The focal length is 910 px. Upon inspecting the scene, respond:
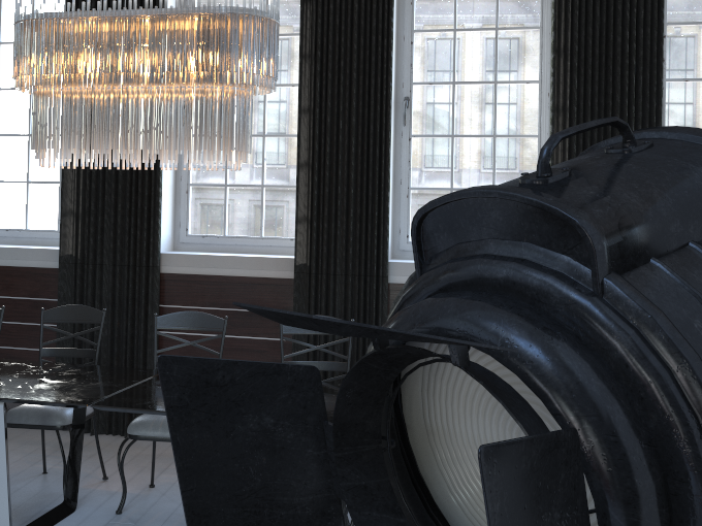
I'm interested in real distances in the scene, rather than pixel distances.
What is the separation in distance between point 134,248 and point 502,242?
557 centimetres

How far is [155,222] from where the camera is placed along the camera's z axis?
592 cm

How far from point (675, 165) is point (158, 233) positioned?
5.46 meters

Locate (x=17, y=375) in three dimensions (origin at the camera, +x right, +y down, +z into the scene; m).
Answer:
(-1.58, 0.53, 4.27)

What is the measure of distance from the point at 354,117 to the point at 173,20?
1969mm

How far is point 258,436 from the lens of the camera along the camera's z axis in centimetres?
65

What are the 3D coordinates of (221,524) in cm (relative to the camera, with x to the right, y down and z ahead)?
(-9, 18, 65)

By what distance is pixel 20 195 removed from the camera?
658cm

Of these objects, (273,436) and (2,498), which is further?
(2,498)

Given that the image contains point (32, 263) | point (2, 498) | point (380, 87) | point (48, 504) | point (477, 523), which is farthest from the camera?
point (32, 263)

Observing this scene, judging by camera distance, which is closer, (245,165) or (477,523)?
(477,523)

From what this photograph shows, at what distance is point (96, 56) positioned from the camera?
387 cm

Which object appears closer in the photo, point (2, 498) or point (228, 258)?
point (2, 498)

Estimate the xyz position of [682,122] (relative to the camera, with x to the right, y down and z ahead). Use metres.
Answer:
(2.02, -0.86, 5.68)

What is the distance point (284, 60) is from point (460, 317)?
5.76 m

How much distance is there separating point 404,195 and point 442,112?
59 cm

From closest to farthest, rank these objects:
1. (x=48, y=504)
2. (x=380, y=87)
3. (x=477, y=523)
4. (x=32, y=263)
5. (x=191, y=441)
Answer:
(x=191, y=441) < (x=477, y=523) < (x=48, y=504) < (x=380, y=87) < (x=32, y=263)

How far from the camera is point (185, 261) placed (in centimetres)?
597

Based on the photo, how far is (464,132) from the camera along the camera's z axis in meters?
5.93

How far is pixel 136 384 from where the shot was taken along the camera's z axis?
4.20m

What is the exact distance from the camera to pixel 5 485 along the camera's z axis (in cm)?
389

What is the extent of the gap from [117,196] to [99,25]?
2.25m

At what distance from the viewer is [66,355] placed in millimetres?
5042
